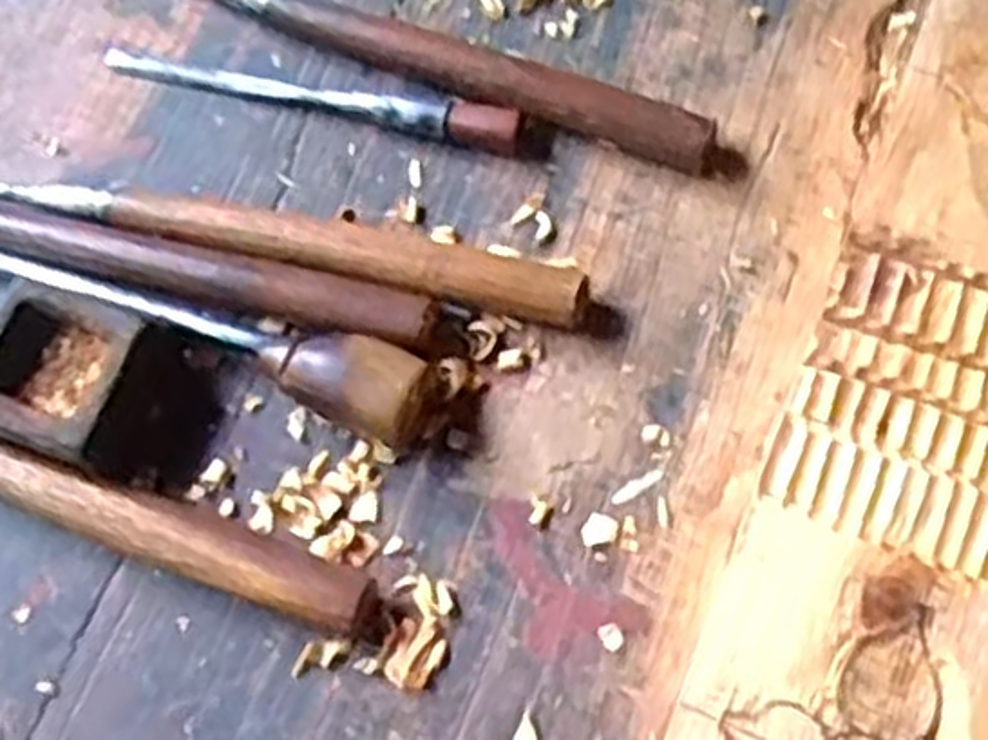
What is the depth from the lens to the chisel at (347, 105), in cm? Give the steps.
Edges: (105, 52), (522, 137)
True size across the line of sight ≈ 14.7 cm
Apparent size = sqrt((522 - 105)^2 + (137 - 52)^2) = 426 px
Focal length ≈ 1200 px
Distance from the camera = focal length * true size / apparent size = 1200 * 14.7 / 426 = 41.4 cm
